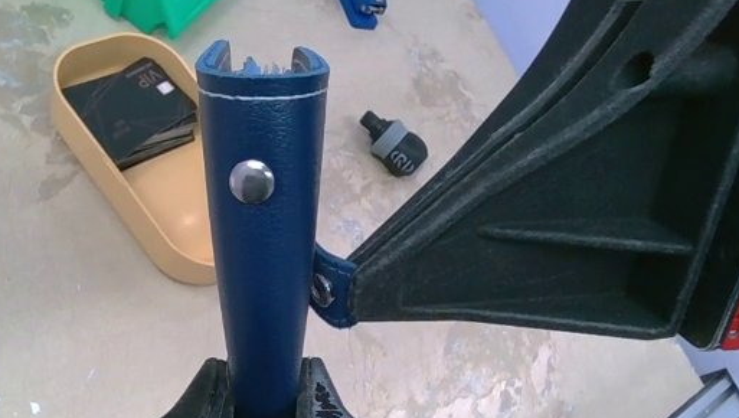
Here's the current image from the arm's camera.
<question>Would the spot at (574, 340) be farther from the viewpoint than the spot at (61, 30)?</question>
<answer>yep</answer>
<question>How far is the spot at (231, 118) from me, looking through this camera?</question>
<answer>~8.8 cm</answer>
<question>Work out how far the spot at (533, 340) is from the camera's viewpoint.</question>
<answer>~58.3 cm</answer>
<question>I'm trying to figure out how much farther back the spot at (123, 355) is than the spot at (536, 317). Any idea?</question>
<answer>~22.0 cm</answer>
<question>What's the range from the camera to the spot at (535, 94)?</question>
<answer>~15.6 cm</answer>
